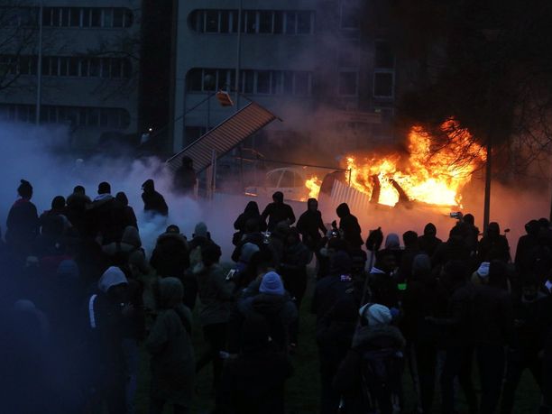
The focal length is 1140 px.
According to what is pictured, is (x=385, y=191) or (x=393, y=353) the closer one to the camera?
(x=393, y=353)

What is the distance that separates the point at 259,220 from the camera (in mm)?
13569

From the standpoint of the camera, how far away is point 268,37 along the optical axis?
4719cm

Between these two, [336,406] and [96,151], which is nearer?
[336,406]

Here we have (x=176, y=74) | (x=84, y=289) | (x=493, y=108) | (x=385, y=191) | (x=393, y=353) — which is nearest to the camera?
(x=393, y=353)

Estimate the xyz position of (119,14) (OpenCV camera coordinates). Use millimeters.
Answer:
(-7446, -9141, 54048)

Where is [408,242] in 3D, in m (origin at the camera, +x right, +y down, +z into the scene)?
(1.51, 0.40, 13.06)

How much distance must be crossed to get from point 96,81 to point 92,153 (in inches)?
942

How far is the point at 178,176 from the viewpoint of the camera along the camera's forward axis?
21942 mm

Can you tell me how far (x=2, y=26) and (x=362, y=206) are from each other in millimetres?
21136

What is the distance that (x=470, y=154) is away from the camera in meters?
27.6

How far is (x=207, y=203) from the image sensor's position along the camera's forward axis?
23325mm

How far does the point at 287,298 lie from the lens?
9.95m

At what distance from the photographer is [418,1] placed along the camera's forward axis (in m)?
31.4

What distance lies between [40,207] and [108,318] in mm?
15521

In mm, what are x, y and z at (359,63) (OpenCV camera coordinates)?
(2867, -4930, 39174)

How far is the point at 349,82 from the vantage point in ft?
135

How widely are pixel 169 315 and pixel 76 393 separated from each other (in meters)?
1.10

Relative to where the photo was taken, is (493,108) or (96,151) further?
(96,151)

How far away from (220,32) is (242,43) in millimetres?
1454

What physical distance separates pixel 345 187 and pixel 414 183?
190 inches

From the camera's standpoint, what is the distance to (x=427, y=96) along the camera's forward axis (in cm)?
3058

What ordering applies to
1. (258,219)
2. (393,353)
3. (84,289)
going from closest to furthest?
1. (393,353)
2. (84,289)
3. (258,219)
